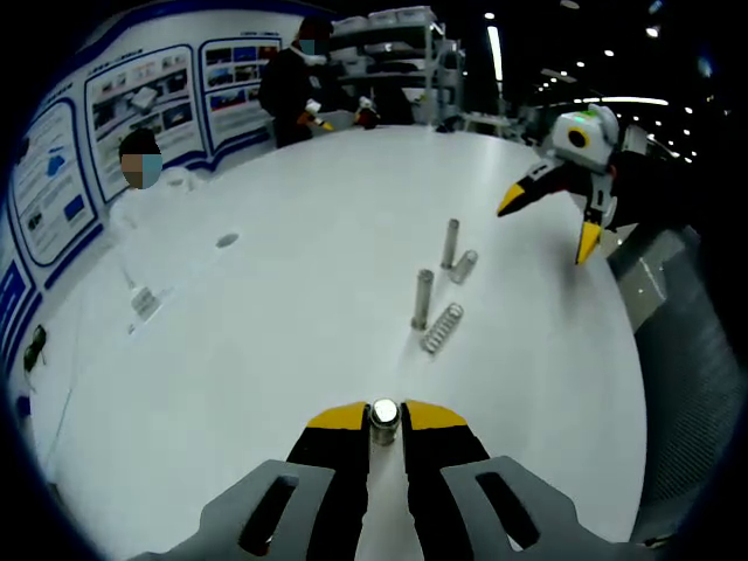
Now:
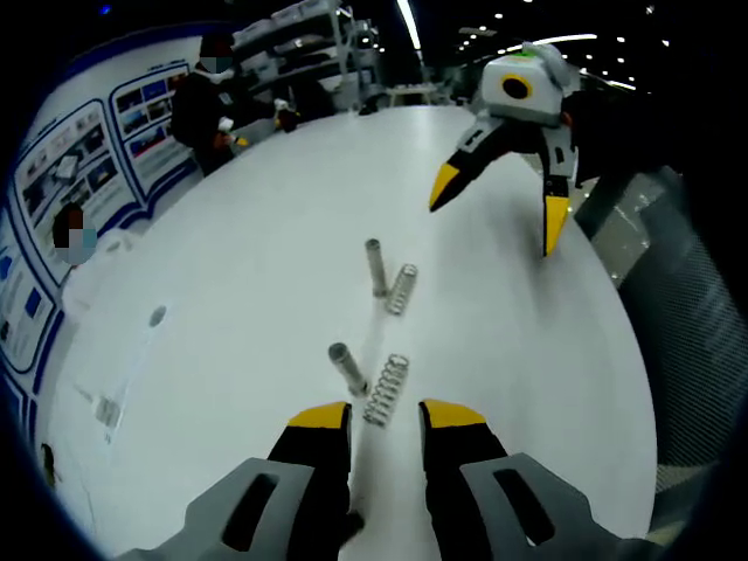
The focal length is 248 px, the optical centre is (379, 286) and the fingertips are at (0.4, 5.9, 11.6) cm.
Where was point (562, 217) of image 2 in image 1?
[594, 240]
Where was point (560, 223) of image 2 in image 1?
[591, 244]
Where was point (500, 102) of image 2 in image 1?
[564, 147]
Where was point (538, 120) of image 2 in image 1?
[589, 167]
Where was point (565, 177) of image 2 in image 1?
[601, 212]
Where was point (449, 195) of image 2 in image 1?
[513, 208]
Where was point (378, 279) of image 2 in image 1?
[447, 254]
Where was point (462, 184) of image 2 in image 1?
[524, 202]
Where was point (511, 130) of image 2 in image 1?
[568, 171]
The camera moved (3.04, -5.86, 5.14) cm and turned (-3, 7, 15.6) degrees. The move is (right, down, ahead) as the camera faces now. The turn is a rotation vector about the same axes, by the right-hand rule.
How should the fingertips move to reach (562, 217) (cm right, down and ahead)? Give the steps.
Match in image 1: (594, 240)
Lens distortion: too large to triangulate
Estimated depth ≈ 14.6 cm
Right of the camera ≈ 13.9 cm
Down from the camera ≈ -5.2 cm
Offset = (right, down, depth) - fingertips = (13.9, -5.2, 14.6) - (0.4, 5.9, 11.6) = (13.5, -11.1, 3.0) cm
Between the fingers? no
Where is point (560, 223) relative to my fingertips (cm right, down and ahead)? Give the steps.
Match in image 1: (591, 244)
Lens distortion: too large to triangulate
Estimated depth ≈ 14.7 cm
Right of the camera ≈ 13.7 cm
Down from the camera ≈ -4.8 cm
Offset = (right, down, depth) - fingertips = (13.7, -4.8, 14.7) - (0.4, 5.9, 11.6) = (13.3, -10.7, 3.1) cm
Between the fingers? no
